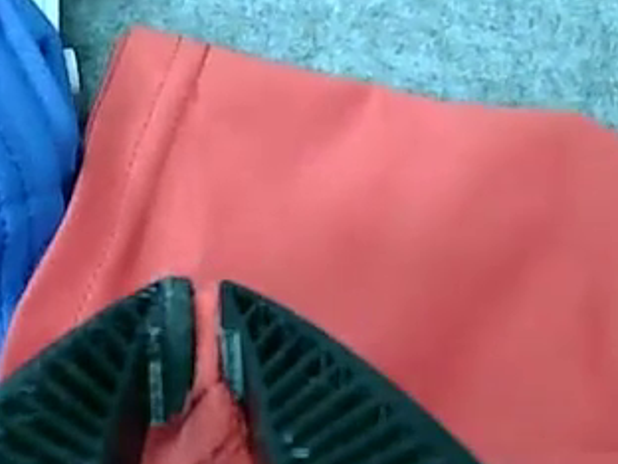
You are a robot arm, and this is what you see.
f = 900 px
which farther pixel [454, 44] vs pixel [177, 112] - Pixel [454, 44]
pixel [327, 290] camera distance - 0.20 m
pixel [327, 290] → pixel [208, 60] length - 0.06 m
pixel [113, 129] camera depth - 0.19 m
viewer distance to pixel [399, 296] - 0.20 m
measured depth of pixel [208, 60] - 0.20 m
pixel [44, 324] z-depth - 0.18 m
